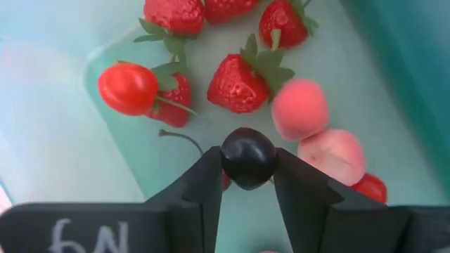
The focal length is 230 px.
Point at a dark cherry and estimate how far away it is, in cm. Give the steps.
Location: (247, 148)
Edge pixels: (227, 137), (269, 178)
Apparent size = √((269 - 227)² + (178 - 137)²) = 59 px
Physical size ≈ 2.5 cm
Depth = focal length × physical size / apparent size = 230 × 2.5 / 59 = 9.7 cm
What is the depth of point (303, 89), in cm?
11.6
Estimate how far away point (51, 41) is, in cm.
16.5
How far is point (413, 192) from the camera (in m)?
0.13
